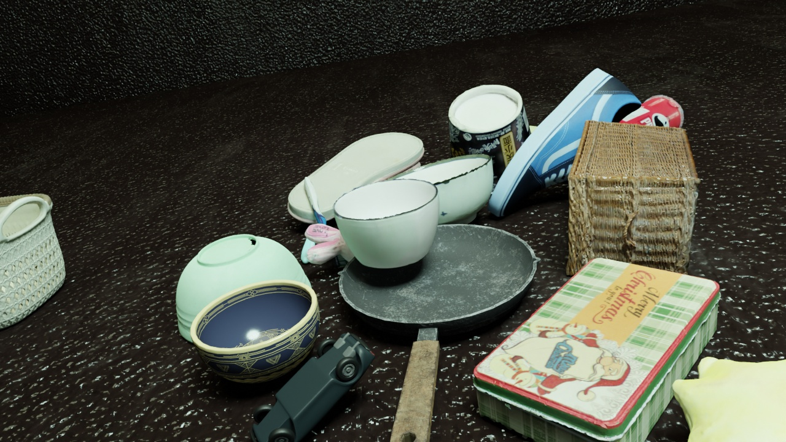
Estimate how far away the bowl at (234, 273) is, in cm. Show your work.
Edges: (178, 327), (302, 268)
Actual size across the view ≈ 15.1 cm
Size in pixels = √((302 − 178)² + (327 − 268)²) = 137 px
Focal length ≈ 560 px
Distance = focal length × actual size ÷ size in pixels = 560 × 15.1 ÷ 137 = 61.7 cm
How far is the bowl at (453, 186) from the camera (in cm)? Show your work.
Edges: (393, 178), (493, 178)
Actual size across the view ≈ 12.9 cm
Size in pixels = 493 − 393 = 100 px
Distance = focal length × actual size ÷ size in pixels = 560 × 12.9 ÷ 100 = 72.2 cm
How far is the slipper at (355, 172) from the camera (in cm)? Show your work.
Edges: (291, 215), (416, 136)
Actual size across the view ≈ 22.9 cm
Size in pixels = √((416 − 291)² + (215 − 136)²) = 148 px
Distance = focal length × actual size ÷ size in pixels = 560 × 22.9 ÷ 148 = 86.6 cm
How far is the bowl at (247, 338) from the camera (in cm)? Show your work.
Edges: (190, 331), (318, 331)
Actual size across the view ≈ 11.6 cm
Size in pixels = 318 − 190 = 128 px
Distance = focal length × actual size ÷ size in pixels = 560 × 11.6 ÷ 128 = 50.8 cm
